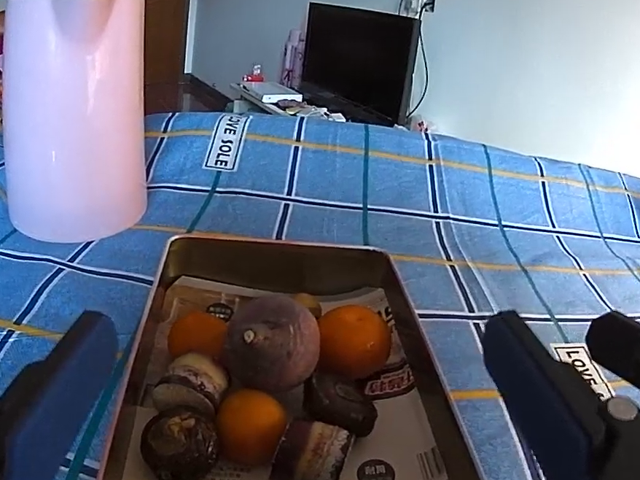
> If someone said the pink kettle is farther from the camera than the purple-brown fruit located at x=272, y=338, would they be wrong or right?
Right.
> Would you need to add to the pink kettle's x-coordinate to reach the centre's x?
Yes.
> Should a centred tool travel towards or away from the right side of the frame to grab the pink kettle?
Away from.
> In OpenGL-style texture coordinates with v = 0 at the bottom of the image, which has the greater v, the pink kettle or the purple-brown fruit located at x=272, y=338?
The pink kettle.
> A rope from the camera is just long enough to reach the purple-brown fruit located at x=272, y=338. Would it reach the pink kettle too?
No.
> With a close-up lens at one fixed working distance, which of the purple-brown fruit located at x=272, y=338 or the pink kettle would take more scanning to image completely?
The pink kettle.
